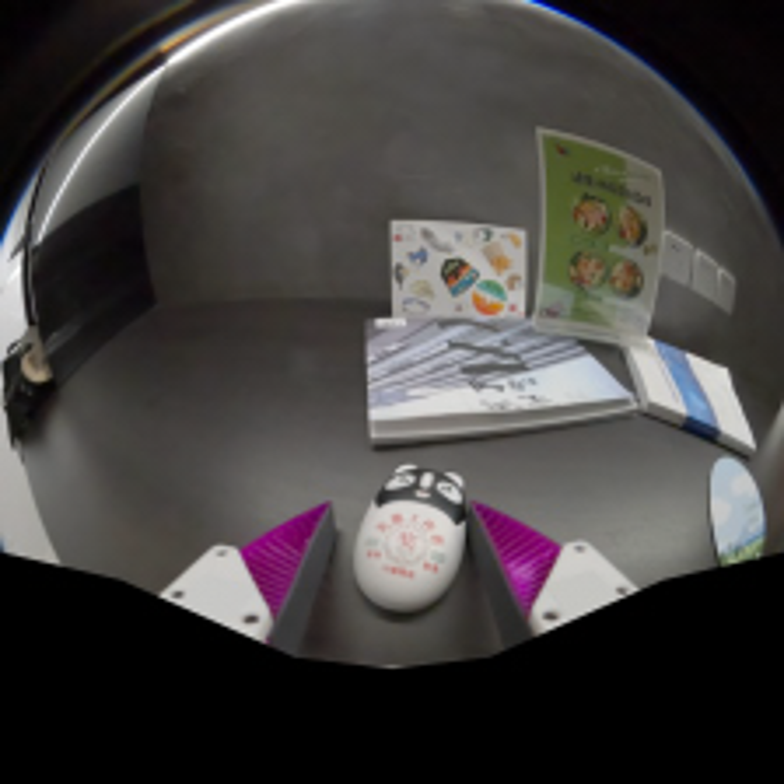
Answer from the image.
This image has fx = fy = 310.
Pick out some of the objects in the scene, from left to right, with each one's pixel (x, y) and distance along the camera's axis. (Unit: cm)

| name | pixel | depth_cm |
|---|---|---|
| white panda computer mouse | [411, 540] | 13.3 |
| green menu sign | [603, 211] | 28.5 |

